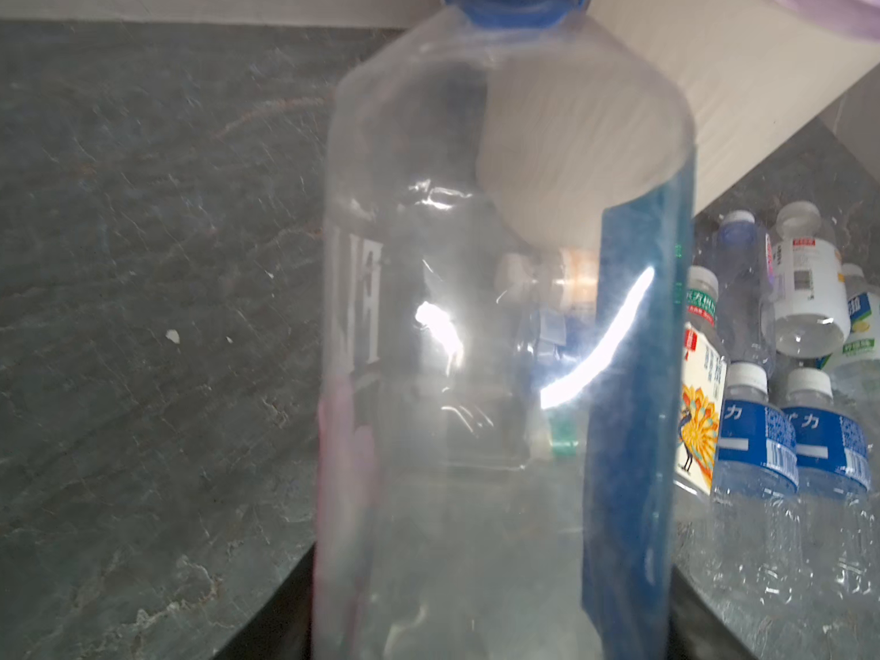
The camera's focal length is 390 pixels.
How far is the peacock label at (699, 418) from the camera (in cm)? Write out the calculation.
Actual size: about 11.0 cm
Opposite edges: (694, 489), (706, 338)
Size in the image = sqrt((706 - 694)^2 + (489 - 338)^2) = 151 px
Distance = focal length * actual size / size in the image = 390 * 11.0 / 151 = 28.4 cm
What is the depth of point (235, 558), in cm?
22.0
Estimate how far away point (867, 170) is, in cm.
67.9
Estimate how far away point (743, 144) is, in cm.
24.9
